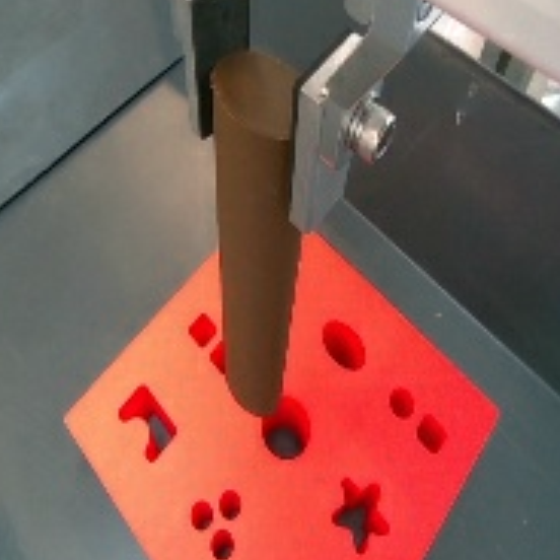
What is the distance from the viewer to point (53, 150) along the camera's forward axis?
0.501 metres

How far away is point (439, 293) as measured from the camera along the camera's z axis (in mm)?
464

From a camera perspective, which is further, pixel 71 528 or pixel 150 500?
pixel 71 528

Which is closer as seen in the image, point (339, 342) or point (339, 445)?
point (339, 445)

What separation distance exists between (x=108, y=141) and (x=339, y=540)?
394mm

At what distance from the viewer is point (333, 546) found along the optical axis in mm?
322

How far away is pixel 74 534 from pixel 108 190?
10.21 inches

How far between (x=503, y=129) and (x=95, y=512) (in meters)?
0.388

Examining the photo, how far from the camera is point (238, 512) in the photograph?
34.8 cm

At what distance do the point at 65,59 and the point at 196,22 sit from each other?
457mm

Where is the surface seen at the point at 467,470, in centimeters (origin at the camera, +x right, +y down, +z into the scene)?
(13.0, 10.0, 34.8)

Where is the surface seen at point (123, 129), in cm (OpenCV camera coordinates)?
(-18.1, -13.1, 53.0)

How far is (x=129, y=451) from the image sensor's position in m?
0.337

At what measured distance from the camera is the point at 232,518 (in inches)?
13.73

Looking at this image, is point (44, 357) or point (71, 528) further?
point (44, 357)

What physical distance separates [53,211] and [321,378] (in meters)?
0.312

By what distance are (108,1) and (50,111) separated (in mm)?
121

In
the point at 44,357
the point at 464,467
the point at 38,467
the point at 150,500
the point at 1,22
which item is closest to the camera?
the point at 150,500

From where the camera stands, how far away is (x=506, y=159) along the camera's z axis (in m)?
0.382

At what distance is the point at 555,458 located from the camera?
407 millimetres

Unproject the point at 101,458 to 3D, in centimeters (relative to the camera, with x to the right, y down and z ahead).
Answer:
(-12.8, 9.6, 33.4)

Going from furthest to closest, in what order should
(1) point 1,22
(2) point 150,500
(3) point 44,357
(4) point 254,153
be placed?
(1) point 1,22 > (3) point 44,357 > (2) point 150,500 > (4) point 254,153

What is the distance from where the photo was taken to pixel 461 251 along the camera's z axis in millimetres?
439
